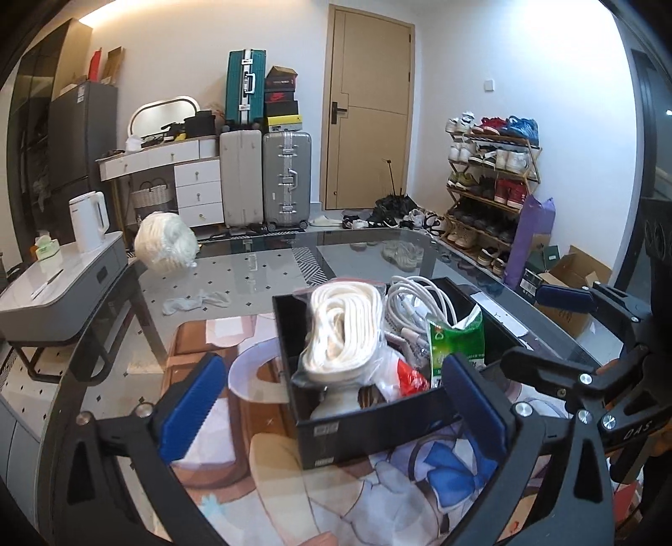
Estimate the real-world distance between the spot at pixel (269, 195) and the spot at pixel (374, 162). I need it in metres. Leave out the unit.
1.19
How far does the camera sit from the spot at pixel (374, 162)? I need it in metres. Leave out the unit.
2.35
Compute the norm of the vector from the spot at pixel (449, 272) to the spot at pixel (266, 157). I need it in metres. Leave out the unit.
1.59
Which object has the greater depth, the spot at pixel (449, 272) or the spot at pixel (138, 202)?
spot at pixel (138, 202)
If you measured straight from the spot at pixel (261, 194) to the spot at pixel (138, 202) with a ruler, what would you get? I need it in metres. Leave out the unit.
1.01
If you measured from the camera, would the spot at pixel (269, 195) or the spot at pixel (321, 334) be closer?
spot at pixel (321, 334)
